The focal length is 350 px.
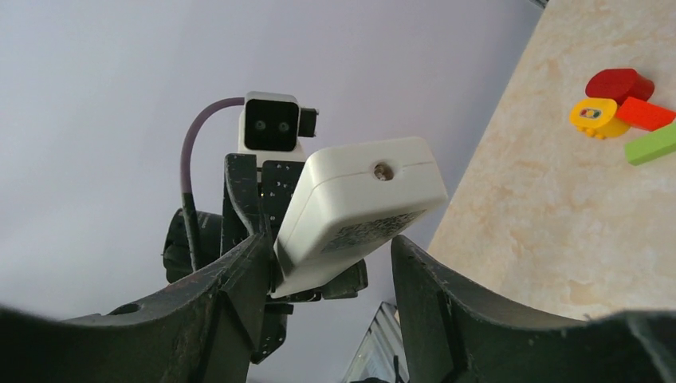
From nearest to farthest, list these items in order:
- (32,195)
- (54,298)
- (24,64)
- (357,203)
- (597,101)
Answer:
1. (357,203)
2. (597,101)
3. (24,64)
4. (32,195)
5. (54,298)

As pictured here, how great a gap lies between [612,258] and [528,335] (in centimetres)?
43.5

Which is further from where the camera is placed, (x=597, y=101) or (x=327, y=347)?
(x=327, y=347)

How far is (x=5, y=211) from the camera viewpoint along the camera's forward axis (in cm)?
60.0

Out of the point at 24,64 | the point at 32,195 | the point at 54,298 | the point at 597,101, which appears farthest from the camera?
the point at 54,298

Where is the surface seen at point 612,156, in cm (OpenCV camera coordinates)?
(33.6, -4.5, 41.7)

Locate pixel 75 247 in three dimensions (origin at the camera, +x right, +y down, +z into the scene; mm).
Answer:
(-491, 101, 637)

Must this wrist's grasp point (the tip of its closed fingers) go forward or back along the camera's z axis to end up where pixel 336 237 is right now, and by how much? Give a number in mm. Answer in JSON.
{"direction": "back", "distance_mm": 55}

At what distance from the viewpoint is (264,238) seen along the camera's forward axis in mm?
135

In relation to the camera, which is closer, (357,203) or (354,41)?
(357,203)

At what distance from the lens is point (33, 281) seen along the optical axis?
63.7cm

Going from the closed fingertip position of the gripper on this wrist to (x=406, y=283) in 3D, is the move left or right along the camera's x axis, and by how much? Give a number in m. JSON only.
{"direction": "right", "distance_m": 0.027}

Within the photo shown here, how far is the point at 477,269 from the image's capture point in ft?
1.835

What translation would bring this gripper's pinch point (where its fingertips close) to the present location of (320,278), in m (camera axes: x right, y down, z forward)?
(-0.004, 0.019, 0.011)

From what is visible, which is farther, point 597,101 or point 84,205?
point 84,205

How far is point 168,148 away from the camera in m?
0.629

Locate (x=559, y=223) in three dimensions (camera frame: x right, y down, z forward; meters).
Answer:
(0.292, 0.040, 0.452)

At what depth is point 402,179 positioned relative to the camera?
0.282 feet

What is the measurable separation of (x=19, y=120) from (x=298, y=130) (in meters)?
0.584

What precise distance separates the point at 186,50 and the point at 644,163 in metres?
0.681

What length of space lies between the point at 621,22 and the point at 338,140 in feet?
1.538

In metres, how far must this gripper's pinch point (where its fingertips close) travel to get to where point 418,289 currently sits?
0.055

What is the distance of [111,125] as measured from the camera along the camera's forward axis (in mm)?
601

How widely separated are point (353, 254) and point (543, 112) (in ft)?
1.823

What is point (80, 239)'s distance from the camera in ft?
2.083

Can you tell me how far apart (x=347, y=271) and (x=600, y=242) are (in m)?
0.370

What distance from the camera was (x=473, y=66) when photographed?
2.318ft
